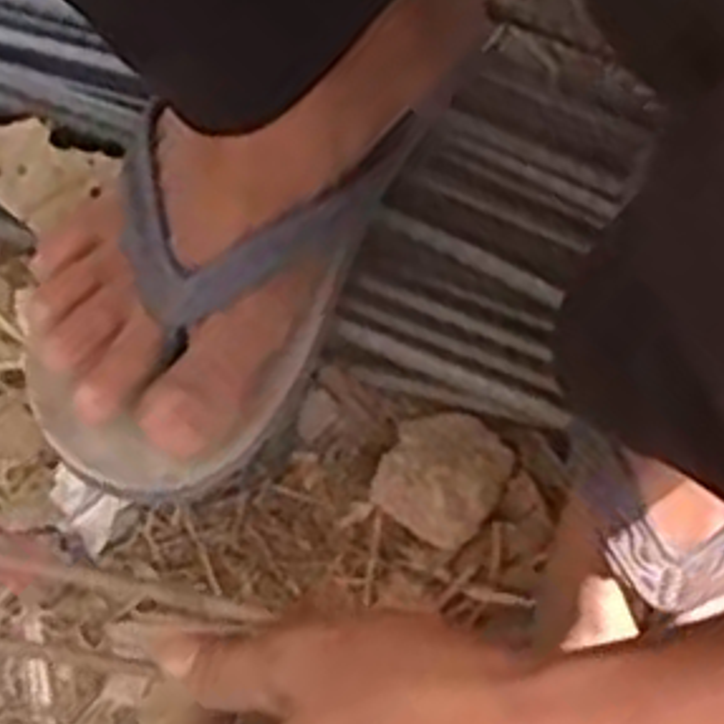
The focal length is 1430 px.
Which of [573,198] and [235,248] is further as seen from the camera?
[573,198]

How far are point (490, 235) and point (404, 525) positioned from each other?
12.0cm

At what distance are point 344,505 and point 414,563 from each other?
0.035 metres

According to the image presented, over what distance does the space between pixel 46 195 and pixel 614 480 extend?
9.52 inches

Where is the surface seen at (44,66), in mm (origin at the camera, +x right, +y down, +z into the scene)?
(-131, -122, 586)

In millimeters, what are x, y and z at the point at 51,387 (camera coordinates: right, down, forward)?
(-107, 8, 485)

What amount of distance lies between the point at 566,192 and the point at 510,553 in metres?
0.142

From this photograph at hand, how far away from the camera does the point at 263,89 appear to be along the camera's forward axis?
47.0cm

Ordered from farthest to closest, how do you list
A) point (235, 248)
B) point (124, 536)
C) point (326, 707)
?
point (124, 536) > point (235, 248) > point (326, 707)

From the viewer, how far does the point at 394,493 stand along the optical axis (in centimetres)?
52.5

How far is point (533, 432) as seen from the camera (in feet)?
1.778

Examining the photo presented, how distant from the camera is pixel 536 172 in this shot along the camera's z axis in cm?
57.8

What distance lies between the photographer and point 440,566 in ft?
1.714

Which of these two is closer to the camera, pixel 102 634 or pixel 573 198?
pixel 102 634

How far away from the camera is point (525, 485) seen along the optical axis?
0.537m

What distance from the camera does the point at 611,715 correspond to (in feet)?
1.099

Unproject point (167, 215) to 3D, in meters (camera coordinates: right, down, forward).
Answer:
(-0.068, -0.051, 0.496)

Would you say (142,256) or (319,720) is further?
(142,256)

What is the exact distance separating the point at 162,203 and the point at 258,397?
77mm

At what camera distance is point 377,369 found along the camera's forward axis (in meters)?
0.547

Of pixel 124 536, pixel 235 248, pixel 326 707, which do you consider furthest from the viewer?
pixel 124 536

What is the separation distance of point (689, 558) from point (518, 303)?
12.4 cm

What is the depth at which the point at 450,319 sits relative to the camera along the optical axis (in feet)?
1.784
